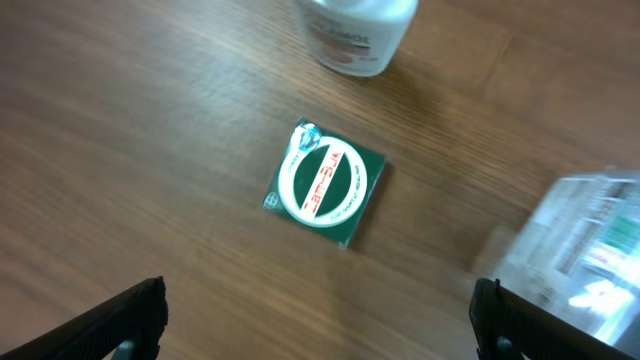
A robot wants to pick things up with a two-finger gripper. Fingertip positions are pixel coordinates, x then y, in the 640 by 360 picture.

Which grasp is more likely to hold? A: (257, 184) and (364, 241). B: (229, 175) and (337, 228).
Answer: A

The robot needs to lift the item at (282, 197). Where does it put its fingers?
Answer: [[270, 157], [380, 206]]

